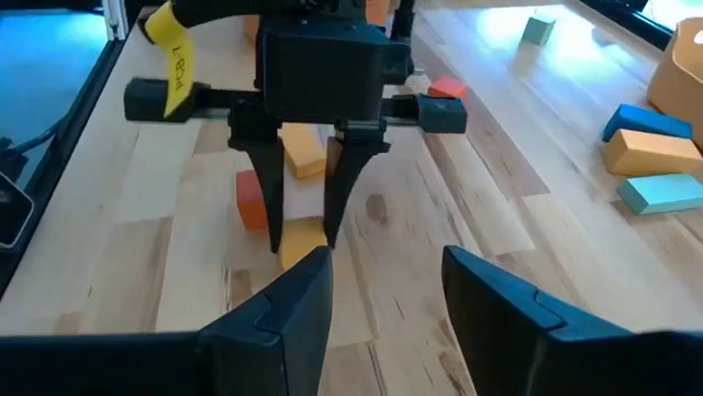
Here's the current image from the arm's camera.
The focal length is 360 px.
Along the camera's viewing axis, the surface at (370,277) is 24.3 cm out.
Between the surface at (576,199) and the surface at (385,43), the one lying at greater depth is the surface at (576,199).
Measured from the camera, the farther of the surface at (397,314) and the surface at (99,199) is the surface at (99,199).
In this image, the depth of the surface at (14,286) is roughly 22.6 cm.
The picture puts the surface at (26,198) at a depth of 24.7 cm.
